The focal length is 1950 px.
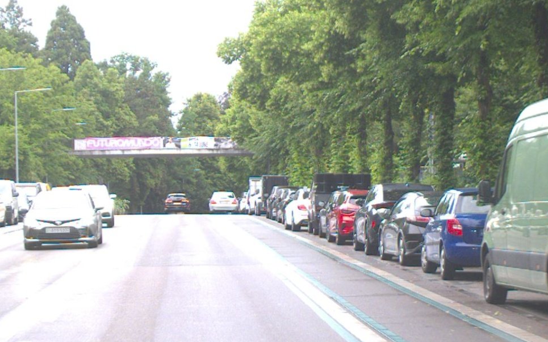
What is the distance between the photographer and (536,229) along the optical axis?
23352mm

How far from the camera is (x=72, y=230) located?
4798 cm

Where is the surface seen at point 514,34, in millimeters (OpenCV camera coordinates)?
(5814, -3289, 47635)

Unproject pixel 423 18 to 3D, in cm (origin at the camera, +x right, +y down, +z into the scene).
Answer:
(414, -419, 5416)

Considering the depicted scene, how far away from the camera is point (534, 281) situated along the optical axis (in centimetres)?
2382

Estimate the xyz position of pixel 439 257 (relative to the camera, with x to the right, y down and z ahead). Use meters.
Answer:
(2.92, 1.52, 34.46)

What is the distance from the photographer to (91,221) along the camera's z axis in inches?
1896

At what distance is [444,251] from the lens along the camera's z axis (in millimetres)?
34227

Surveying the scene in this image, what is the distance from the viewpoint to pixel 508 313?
23.9 m

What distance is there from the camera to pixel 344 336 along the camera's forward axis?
19.9m

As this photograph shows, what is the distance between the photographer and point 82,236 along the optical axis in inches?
1898

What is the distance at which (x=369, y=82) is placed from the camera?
71782mm
